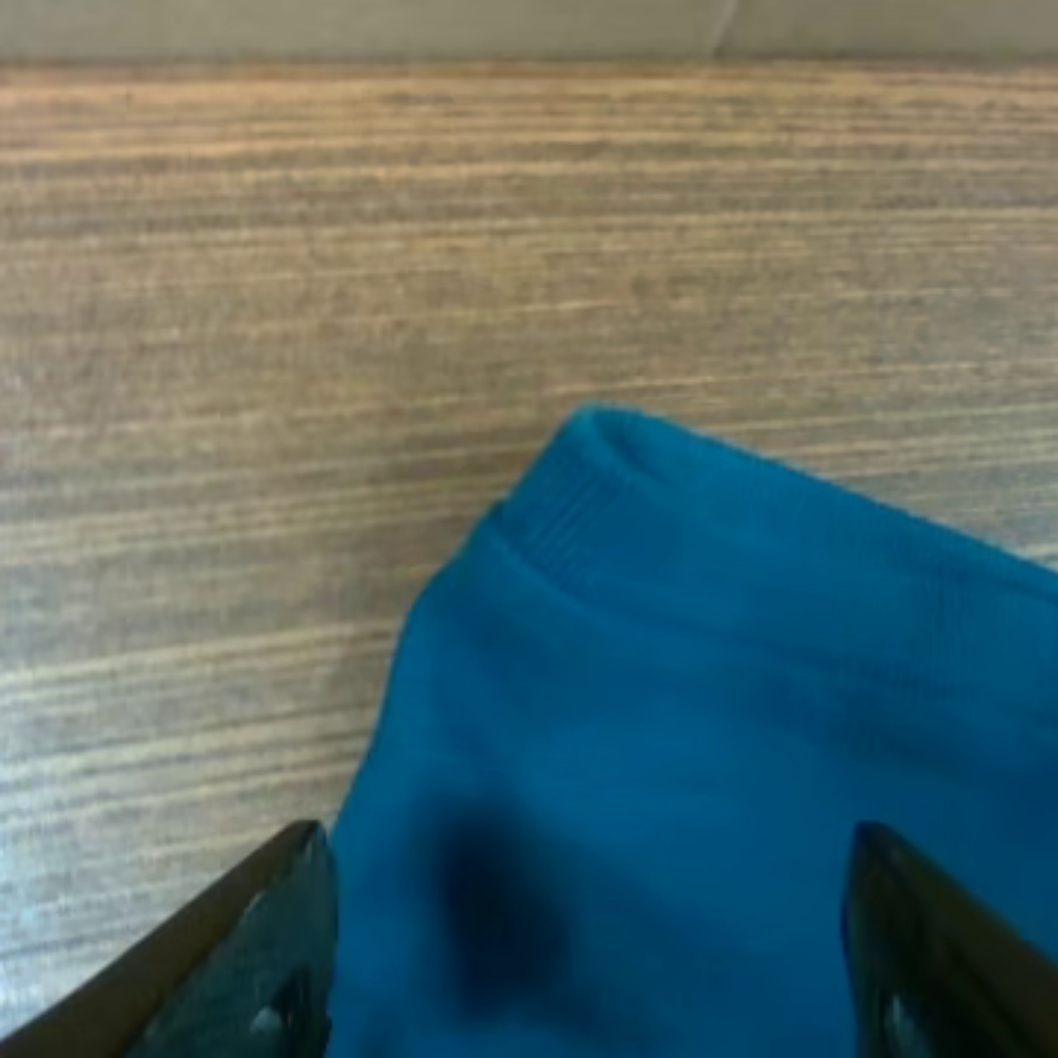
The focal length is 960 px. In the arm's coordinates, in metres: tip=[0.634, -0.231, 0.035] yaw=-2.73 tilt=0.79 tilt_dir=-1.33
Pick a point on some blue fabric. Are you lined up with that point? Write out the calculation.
Blue fabric: at (724, 662)
Where the gripper would land if lowered vertically: (543, 863)
Offset right in the picture ≈ 0.026 m
Offset up in the picture ≈ 0.028 m
Picture right, in the arm's axes = (cos(yaw), sin(yaw)) = (cos(-2.73), sin(-2.73)) = (-0.916, -0.400)
Picture up, in the arm's axes = (-sin(yaw), cos(yaw)) = (0.400, -0.916)
Move = offset right × picture right + offset up × picture up = 0.026 × (-0.916, -0.400) + 0.028 × (0.400, -0.916) = (-0.013, -0.036) m
New position = tip + move = (0.634, -0.231) + (-0.013, -0.036) = (0.621, -0.267) m
Length of the move = √((-0.013)² + (-0.036)²) = 0.038 m
Lined up (within 0.02 m)? 0.038 ≥ 0.02, so no
